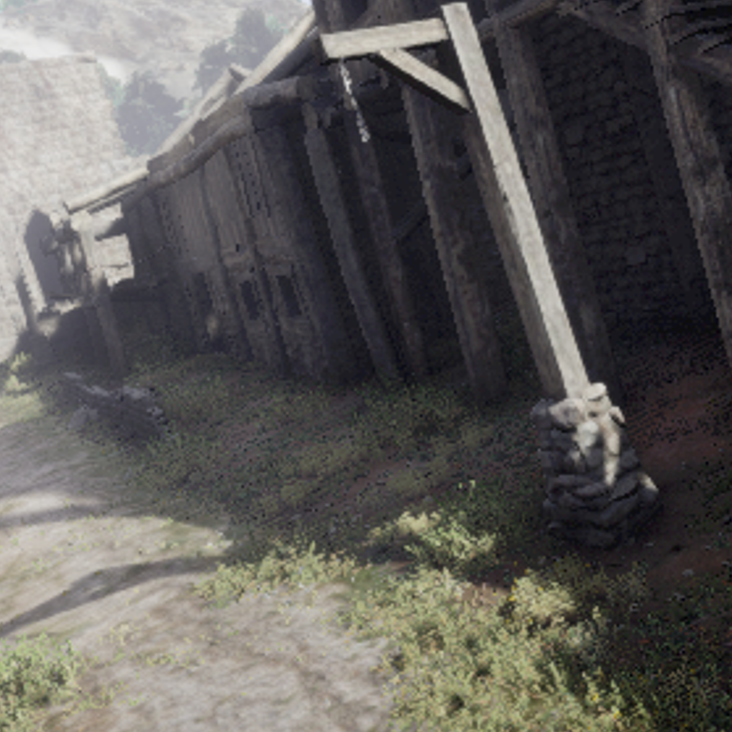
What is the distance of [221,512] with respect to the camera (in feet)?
38.2

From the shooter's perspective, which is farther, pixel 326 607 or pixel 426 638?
pixel 326 607

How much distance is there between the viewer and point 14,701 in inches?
322

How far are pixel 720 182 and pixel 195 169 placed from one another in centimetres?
1526

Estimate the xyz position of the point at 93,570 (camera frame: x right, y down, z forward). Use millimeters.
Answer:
(-3077, 2266, 10897)

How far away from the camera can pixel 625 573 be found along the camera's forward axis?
22.3 ft

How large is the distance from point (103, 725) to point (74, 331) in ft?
82.3

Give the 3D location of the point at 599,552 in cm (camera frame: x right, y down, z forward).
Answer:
(202, 155, 727)

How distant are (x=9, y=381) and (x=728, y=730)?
2805cm

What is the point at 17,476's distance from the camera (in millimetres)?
16894

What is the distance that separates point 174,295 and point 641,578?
2148 centimetres

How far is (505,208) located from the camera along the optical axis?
7.05 metres

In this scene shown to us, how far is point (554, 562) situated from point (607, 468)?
90cm

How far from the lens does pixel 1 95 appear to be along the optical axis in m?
33.8

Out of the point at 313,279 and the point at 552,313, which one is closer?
the point at 552,313

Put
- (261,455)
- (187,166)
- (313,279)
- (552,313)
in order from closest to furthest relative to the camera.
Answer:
(552,313)
(261,455)
(313,279)
(187,166)

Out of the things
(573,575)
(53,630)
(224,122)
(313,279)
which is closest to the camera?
(573,575)

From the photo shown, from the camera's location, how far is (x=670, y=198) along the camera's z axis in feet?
35.6

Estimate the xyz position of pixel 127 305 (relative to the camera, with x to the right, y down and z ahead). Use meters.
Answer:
(-8.86, -2.56, 33.65)

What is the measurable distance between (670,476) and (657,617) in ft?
8.07

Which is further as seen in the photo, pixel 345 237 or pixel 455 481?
pixel 345 237

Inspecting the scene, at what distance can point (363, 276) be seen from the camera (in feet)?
47.1

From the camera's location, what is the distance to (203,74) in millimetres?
71157
